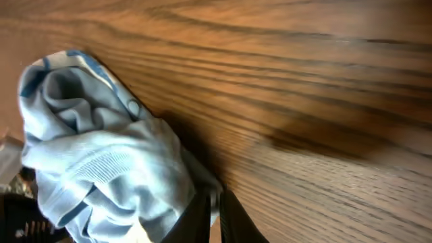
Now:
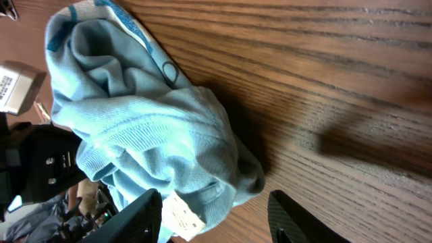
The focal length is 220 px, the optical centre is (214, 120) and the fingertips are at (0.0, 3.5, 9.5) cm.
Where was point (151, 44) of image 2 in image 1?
[116, 85]
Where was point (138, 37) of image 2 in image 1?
[105, 80]
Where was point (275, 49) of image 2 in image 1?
[229, 97]
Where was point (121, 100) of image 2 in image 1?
[85, 136]
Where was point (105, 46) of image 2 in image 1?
[76, 90]
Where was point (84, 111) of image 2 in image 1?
[51, 150]
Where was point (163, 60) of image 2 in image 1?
[127, 98]
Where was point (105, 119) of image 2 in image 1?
[71, 154]
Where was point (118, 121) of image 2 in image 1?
[83, 155]
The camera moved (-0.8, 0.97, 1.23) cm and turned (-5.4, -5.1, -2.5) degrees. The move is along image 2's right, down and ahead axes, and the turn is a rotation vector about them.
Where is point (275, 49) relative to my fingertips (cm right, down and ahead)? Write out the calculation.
In image 1: (229, 97)
Lens distortion: small
Corrected for the turn = (229, 97) rotated by (5.4, 5.1, 2.5) degrees = (251, 77)
Shift in y = 77 - 49 = 28 px
Pixels from centre = 77 - 120 = -43 px
Depth = (focal length * move down - pixels from centre * move ahead) / shift = (220 * 0.97 - (-43) * 1.23) / 28 = (213.4 - (-52.89)) / 28 = 266.29 / 28 = 9.5 cm
Right of the camera = (x - centre x) * depth / focal length = (275 - 214) * 9.5 / 220 = 2.6 cm
Down from the camera = (y - centre y) * depth / focal length = (49 - 120) * 9.5 / 220 = -3.1 cm
Offset = (right, down, depth) - fingertips = (2.6, -3.1, 9.5) - (0.0, 3.5, 9.5) = (2.6, -6.6, 0.0) cm
Would the fingertips close on that exact spot? no
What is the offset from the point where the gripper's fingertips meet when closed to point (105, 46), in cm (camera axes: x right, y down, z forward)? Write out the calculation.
In image 1: (76, 90)
Lens distortion: small
Corrected for the turn = (76, 90) rotated by (5.4, 5.1, 2.5) degrees = (102, 65)
Shift in y = 65 - 46 = 19 px
Pixels from centre = 65 - 120 = -55 px
Depth = (focal length * move down - pixels from centre * move ahead) / shift = (220 * 0.97 - (-55) * 1.23) / 19 = (213.4 - (-67.65)) / 19 = 281.05 / 19 = 14.8 cm
Right of the camera = (x - centre x) * depth / focal length = (105 - 214) * 14.8 / 220 = -7.3 cm
Down from the camera = (y - centre y) * depth / focal length = (46 - 120) * 14.8 / 220 = -5.0 cm
Offset = (right, down, depth) - fingertips = (-7.3, -5.0, 14.8) - (0.0, 3.5, 9.5) = (-7.3, -8.5, 5.3) cm
Would the fingertips close on that exact spot? no
